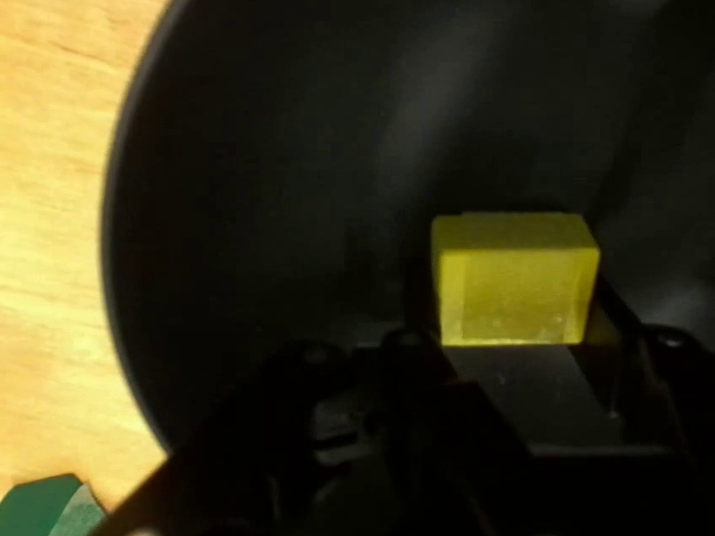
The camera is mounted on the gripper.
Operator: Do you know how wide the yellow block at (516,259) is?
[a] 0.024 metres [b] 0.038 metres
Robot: [b]
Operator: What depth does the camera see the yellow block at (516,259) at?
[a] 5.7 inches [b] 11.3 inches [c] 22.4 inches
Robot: [a]
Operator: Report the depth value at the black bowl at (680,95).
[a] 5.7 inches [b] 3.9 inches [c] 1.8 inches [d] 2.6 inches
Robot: [a]
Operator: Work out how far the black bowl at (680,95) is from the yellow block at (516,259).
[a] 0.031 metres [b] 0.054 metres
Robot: [b]
